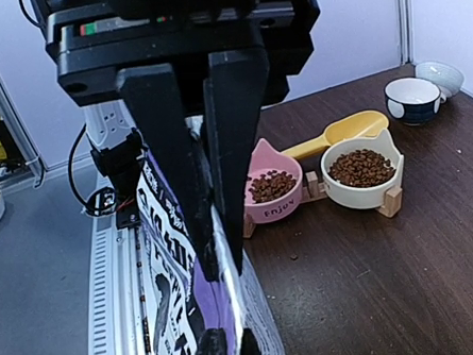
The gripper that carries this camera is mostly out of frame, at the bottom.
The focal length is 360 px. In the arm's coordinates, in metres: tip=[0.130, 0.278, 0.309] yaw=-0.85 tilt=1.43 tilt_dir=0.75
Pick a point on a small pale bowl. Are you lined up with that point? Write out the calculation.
Small pale bowl: at (353, 198)
Going straight down, the gripper lands: below the picture
Error right in the picture ≈ 0.128 m
Error up in the picture ≈ 0.324 m
Picture right, in the arm's axes = (cos(yaw), sin(yaw)) = (cos(-0.85), sin(-0.85)) = (0.660, -0.751)
Picture up, in the arm's axes = (-sin(yaw), cos(yaw)) = (0.751, 0.660)
Move = error right × picture right + error up × picture up = 0.128 × (0.660, -0.751) + 0.324 × (0.751, 0.660) = (0.328, 0.118) m
Goal = tip + move = (0.130, 0.278) + (0.328, 0.118) = (0.458, 0.396) m
Length of the move = √(0.328² + 0.118²) = 0.349 m
Lined up (within 0.02 m)? 0.349 ≥ 0.02, so no
